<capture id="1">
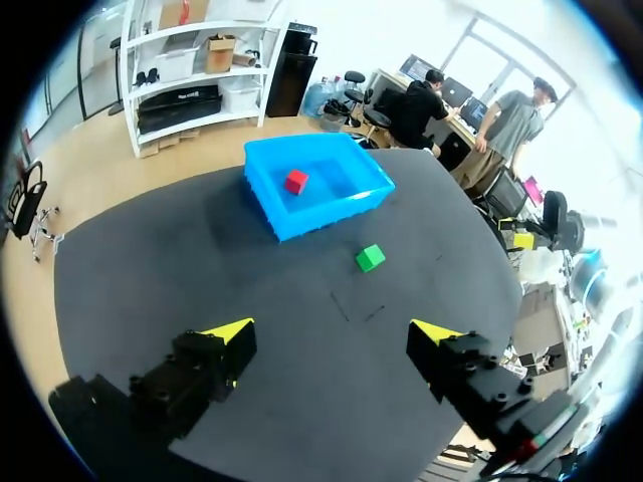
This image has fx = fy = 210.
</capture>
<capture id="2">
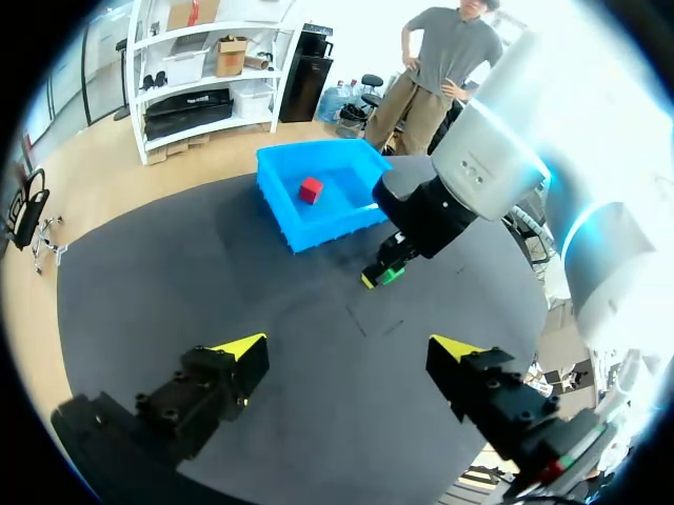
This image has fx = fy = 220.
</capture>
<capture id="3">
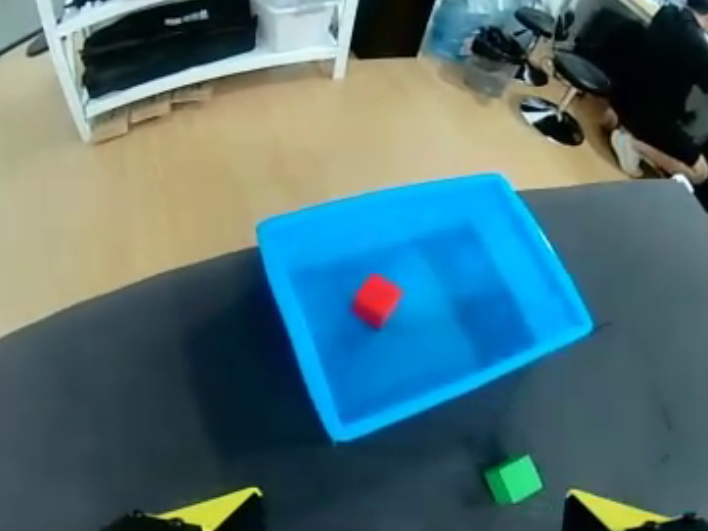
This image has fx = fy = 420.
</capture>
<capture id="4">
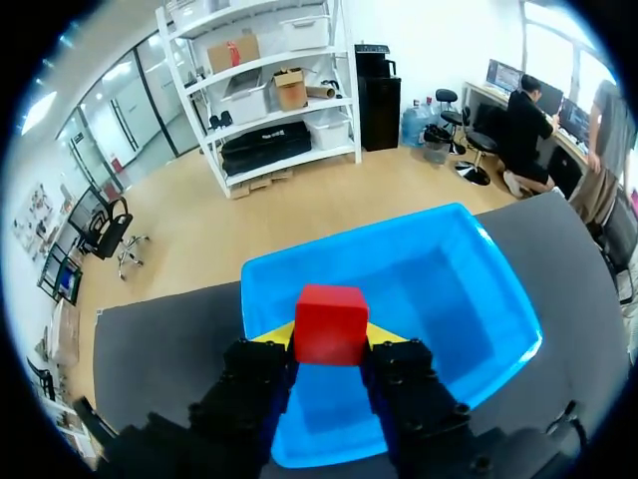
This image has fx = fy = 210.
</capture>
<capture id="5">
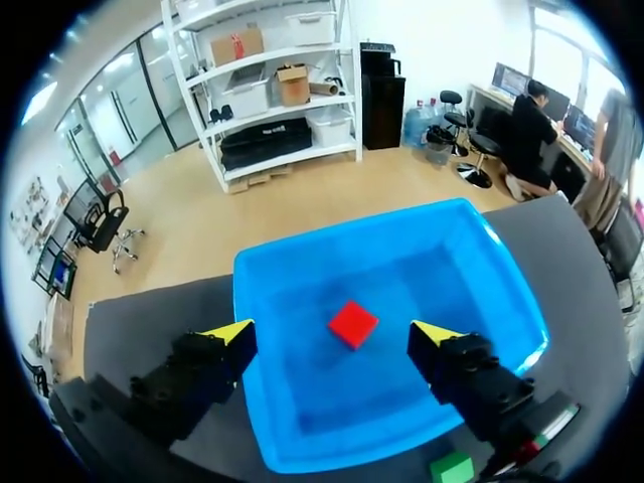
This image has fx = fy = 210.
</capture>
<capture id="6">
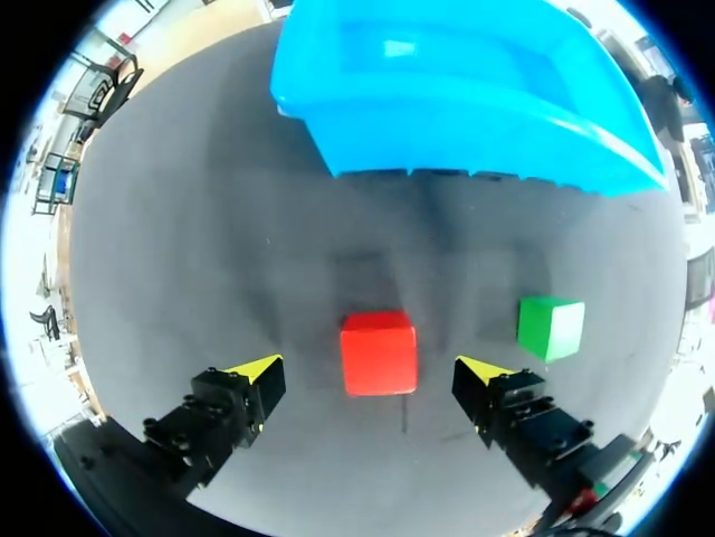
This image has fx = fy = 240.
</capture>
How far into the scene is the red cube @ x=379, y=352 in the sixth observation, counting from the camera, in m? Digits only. 0.088
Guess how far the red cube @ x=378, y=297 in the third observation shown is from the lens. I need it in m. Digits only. 0.319
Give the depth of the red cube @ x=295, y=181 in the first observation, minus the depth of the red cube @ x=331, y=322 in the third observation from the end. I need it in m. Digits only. 0.251
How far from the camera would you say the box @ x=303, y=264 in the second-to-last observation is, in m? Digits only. 0.178
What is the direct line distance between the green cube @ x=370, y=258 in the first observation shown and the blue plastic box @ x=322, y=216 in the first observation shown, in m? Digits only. 0.097
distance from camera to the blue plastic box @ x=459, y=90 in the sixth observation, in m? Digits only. 0.041
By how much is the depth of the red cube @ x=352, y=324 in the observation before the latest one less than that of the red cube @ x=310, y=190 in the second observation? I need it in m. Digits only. 0.183
